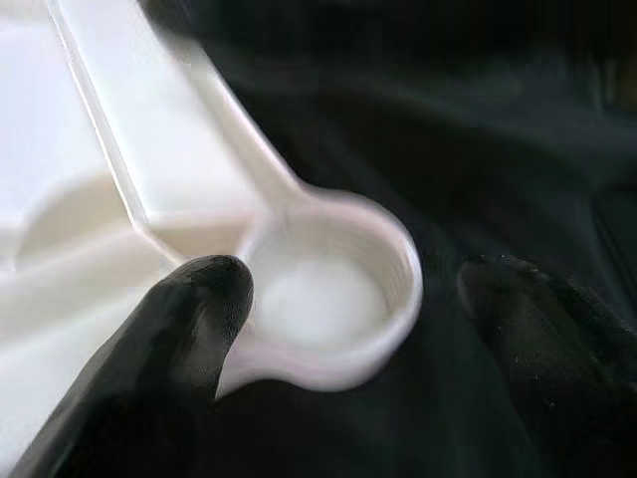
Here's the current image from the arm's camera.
* **the point at (240, 316) observed depth:** 10.2 cm
* **farther item, the point at (315, 302) vs the point at (232, 293):** the point at (315, 302)
* **line length the point at (240, 316) to the point at (523, 340):** 6.4 cm
